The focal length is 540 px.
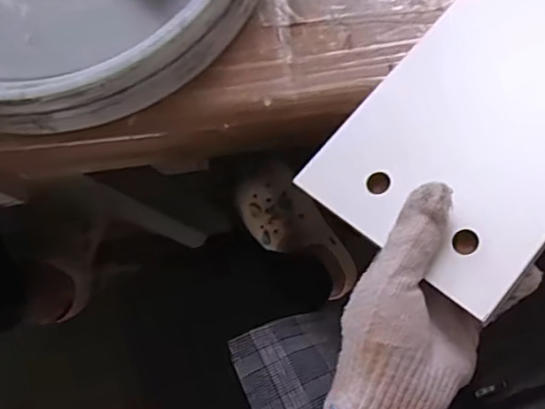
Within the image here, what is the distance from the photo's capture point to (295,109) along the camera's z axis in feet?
1.237

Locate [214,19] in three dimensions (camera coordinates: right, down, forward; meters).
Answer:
(-0.031, -0.116, 0.374)

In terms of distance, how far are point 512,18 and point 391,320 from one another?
22.2cm

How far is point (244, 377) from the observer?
40.9cm

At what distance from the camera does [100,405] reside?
44.59 inches

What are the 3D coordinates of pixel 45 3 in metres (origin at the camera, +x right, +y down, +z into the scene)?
(-0.136, -0.128, 0.408)

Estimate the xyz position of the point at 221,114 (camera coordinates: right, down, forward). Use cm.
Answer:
(-2.8, -5.9, 38.9)

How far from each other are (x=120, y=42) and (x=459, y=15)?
8.56 inches

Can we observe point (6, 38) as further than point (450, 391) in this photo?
Yes

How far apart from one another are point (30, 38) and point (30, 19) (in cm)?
1.6

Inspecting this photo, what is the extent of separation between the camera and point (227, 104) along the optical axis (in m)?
0.387

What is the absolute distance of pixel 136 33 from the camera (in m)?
0.388

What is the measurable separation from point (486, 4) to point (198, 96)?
0.201 meters

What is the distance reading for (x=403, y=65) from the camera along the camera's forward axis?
344mm

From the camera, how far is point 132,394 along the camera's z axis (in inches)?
46.93

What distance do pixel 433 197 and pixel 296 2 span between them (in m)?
0.194

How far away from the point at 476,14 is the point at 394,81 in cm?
7.4

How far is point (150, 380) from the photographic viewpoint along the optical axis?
4.035ft

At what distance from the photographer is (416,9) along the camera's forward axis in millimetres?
368
